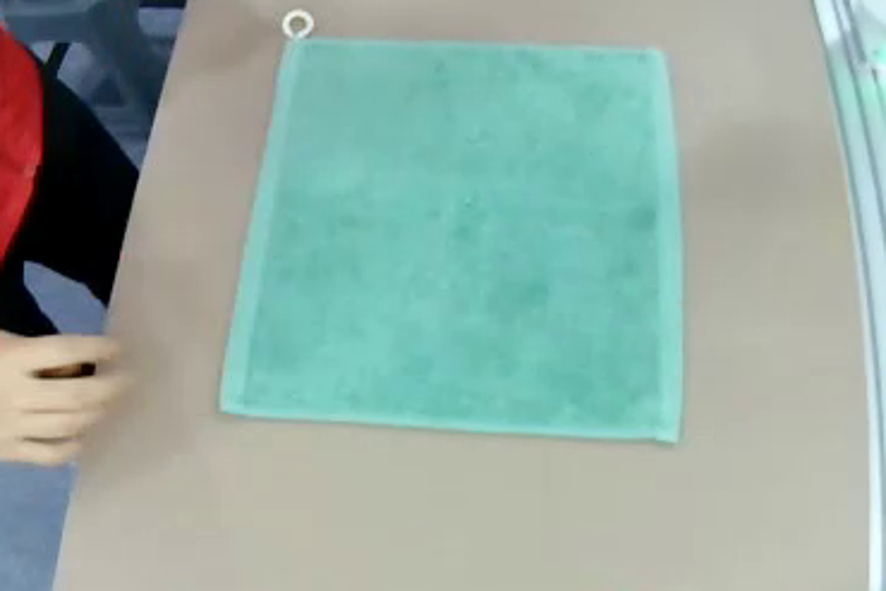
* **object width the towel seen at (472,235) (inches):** 14
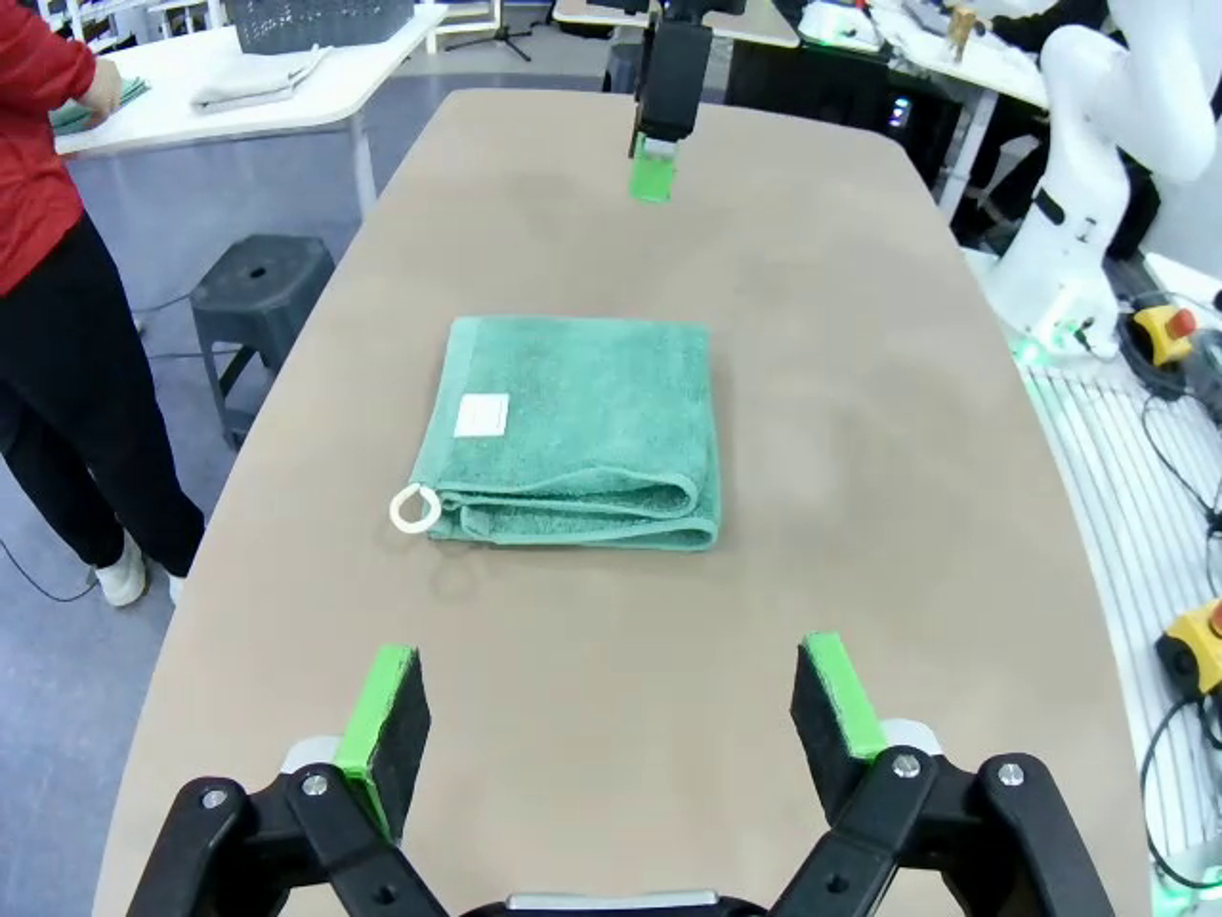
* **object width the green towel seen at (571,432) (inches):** 7
